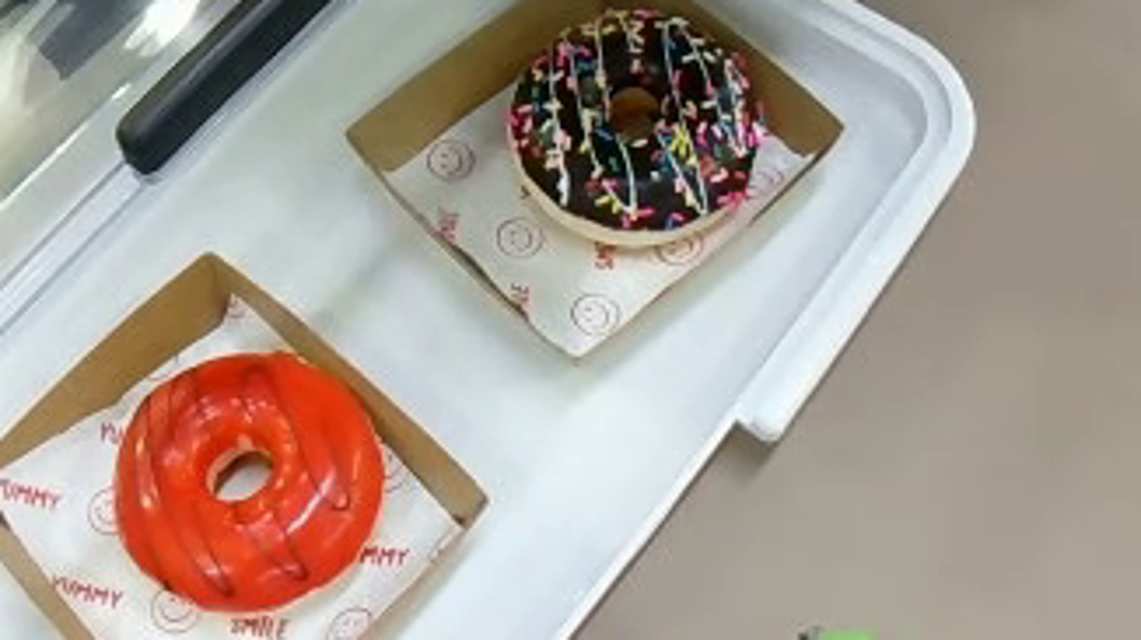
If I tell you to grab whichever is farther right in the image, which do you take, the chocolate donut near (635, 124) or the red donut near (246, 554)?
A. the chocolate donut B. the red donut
A.
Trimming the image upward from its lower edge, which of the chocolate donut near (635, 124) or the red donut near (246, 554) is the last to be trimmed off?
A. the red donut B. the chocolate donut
B.
